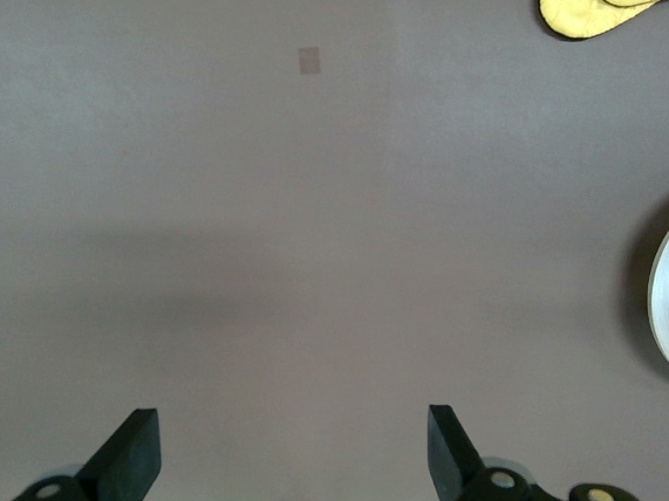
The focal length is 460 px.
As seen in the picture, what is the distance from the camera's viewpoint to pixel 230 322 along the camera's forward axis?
591mm

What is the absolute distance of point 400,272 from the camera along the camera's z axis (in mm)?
578

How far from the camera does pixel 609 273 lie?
580 millimetres

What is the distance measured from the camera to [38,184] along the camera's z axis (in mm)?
553

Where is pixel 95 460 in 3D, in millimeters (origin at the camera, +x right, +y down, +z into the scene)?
(-62, 55, 117)

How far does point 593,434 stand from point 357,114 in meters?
0.536

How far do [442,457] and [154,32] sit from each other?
55.3 centimetres

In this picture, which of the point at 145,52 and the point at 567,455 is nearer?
the point at 145,52

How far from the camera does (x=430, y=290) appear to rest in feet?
1.914

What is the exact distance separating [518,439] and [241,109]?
0.569m

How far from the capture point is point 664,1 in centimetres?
51.4

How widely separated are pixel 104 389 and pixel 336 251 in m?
0.370

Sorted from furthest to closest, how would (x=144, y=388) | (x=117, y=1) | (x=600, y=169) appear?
(x=144, y=388)
(x=600, y=169)
(x=117, y=1)

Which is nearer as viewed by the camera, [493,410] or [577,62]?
[577,62]

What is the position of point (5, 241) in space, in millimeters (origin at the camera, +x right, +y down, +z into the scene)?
(-422, -11, 568)

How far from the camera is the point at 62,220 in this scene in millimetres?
563

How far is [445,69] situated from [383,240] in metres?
0.215

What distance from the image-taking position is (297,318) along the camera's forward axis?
590 mm

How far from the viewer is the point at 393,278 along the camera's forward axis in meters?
0.579

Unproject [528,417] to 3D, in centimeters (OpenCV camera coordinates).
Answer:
(26.4, 22.7, 62.2)

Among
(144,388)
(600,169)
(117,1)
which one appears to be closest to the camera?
(117,1)

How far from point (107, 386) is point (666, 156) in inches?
30.43

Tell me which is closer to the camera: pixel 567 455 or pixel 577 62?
pixel 577 62
